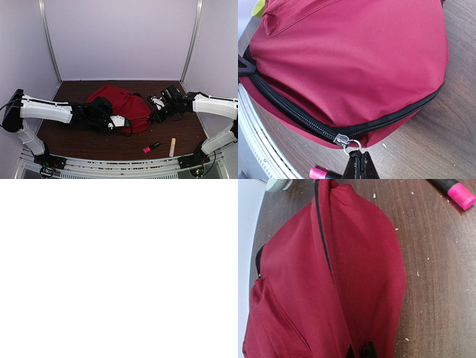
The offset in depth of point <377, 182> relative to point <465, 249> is 3.2 in.
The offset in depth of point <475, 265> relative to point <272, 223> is -11.0 in.
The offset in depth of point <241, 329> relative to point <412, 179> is 8.8 in.
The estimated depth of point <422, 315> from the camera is 6.6 in.
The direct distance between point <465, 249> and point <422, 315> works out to 3.9 in.
